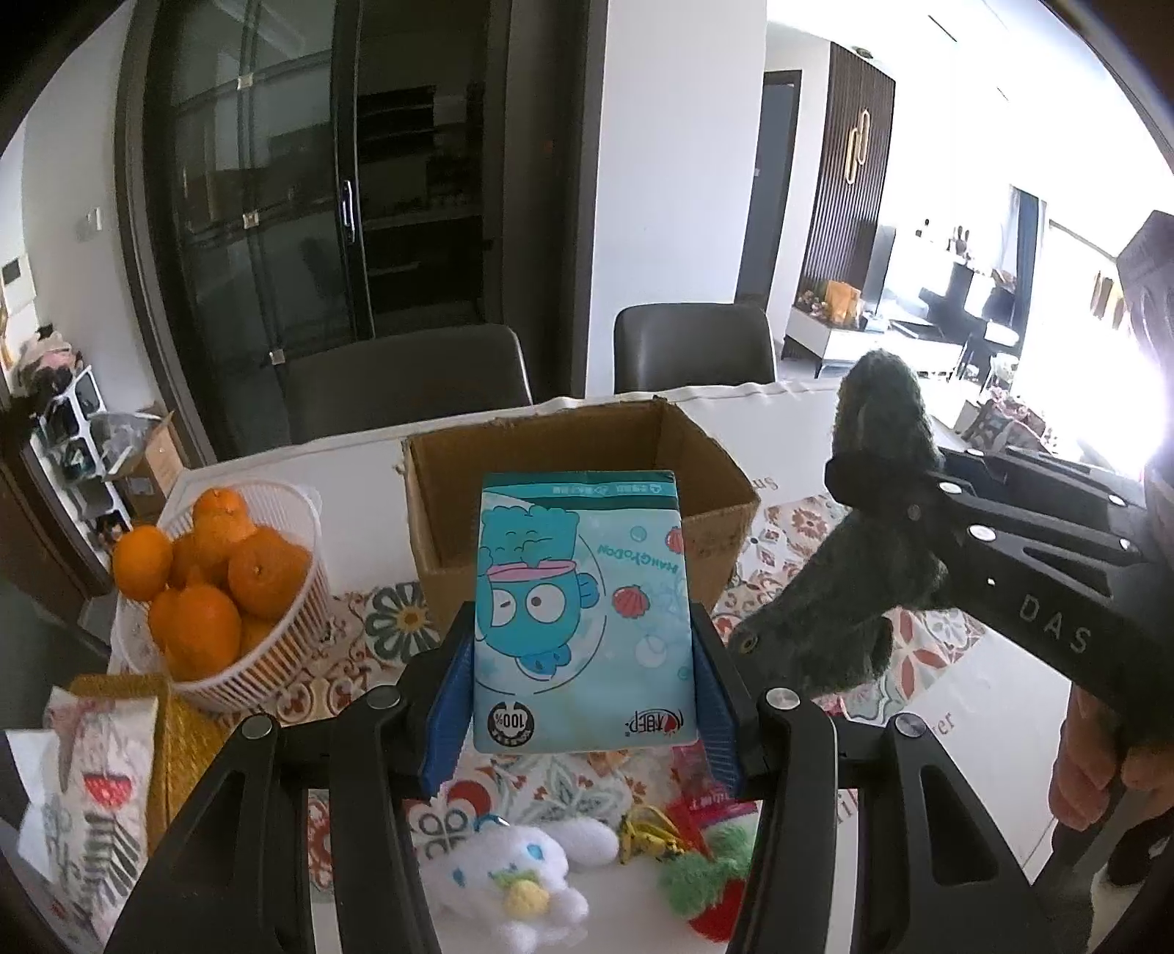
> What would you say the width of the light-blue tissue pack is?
about 4.9 cm
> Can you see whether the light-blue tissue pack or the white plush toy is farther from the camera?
the white plush toy
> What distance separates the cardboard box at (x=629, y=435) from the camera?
about 40.1 cm
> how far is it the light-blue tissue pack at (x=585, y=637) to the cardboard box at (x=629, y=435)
about 31.9 cm
